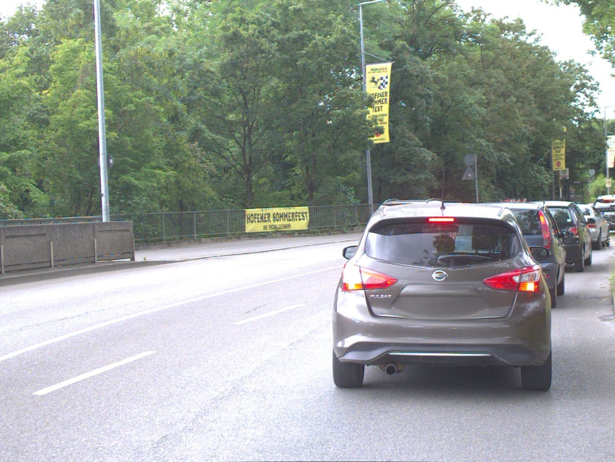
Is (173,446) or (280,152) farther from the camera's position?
(280,152)

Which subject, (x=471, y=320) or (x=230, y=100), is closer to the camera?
(x=471, y=320)

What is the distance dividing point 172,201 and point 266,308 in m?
33.5

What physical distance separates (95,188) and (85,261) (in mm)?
16554

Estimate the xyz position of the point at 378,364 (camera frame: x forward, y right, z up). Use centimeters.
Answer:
(1009, 54, -102)

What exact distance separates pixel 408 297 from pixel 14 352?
4.93m

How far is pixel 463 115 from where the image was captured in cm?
7090

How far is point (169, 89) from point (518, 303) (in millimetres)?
37871

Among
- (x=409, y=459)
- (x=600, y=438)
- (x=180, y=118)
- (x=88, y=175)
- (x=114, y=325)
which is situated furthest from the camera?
(x=180, y=118)

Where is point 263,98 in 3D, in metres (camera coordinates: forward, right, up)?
(57.06, -1.89, 5.68)

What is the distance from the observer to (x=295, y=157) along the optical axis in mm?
65248

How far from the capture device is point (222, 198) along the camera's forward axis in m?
58.7

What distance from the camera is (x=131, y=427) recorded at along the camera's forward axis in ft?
29.7

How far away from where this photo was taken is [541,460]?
313 inches

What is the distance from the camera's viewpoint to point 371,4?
64571 millimetres

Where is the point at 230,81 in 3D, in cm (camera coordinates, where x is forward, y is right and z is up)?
(5362, -313, 603)

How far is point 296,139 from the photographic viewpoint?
5599 centimetres

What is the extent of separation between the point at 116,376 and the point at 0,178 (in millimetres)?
29049

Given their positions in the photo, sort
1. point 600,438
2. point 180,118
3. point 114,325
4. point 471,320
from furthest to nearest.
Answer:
point 180,118 > point 114,325 > point 471,320 > point 600,438

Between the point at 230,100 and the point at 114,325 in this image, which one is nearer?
the point at 114,325

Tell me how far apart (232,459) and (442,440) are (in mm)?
1549

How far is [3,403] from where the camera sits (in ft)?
33.0

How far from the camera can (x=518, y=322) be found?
10092mm
